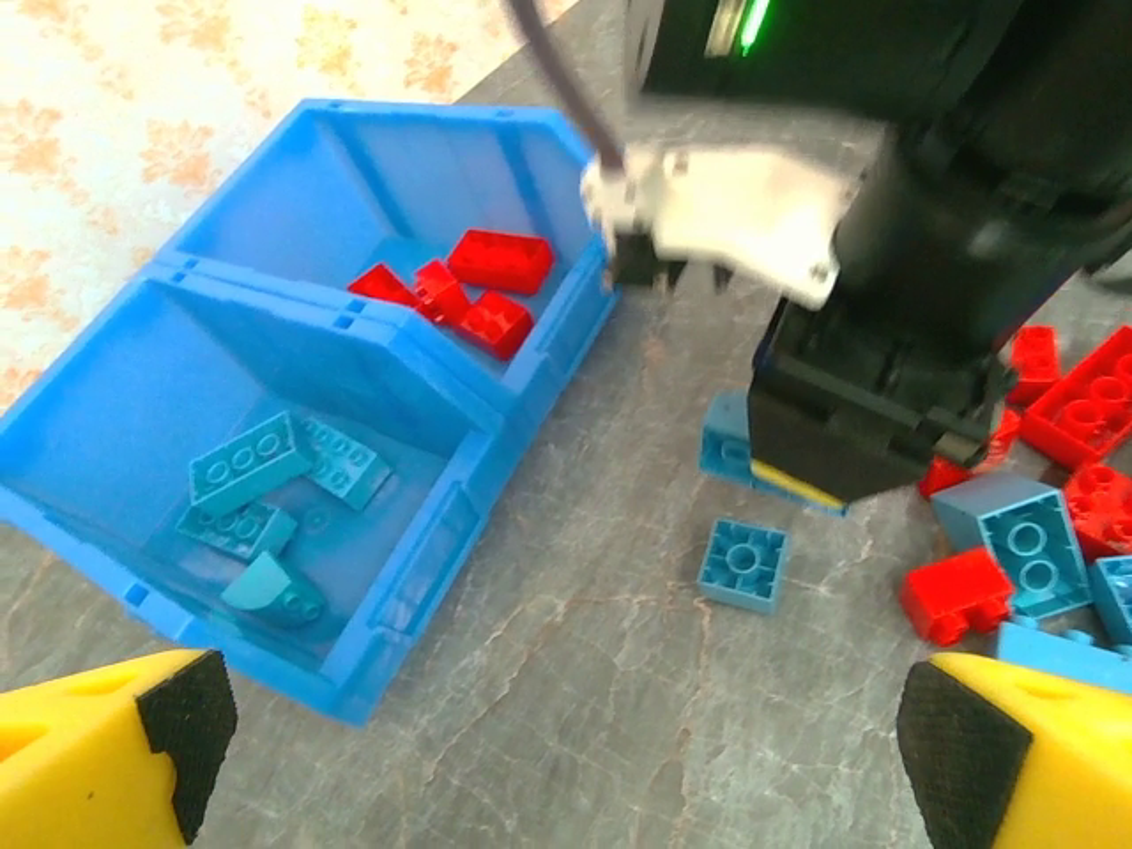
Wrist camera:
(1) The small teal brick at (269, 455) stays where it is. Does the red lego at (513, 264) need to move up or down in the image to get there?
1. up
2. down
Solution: 2
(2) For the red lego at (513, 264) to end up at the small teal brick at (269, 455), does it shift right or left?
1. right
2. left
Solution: 2
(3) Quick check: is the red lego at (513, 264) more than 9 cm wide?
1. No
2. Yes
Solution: 1
